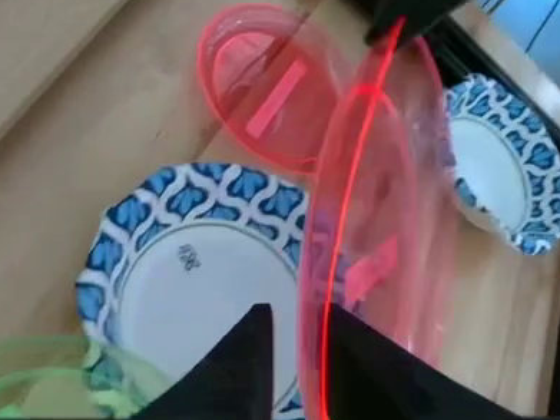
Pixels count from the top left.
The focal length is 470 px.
How far are the gripper fingertips from the translucent red plate at (381,222), in inches? -> 1.4
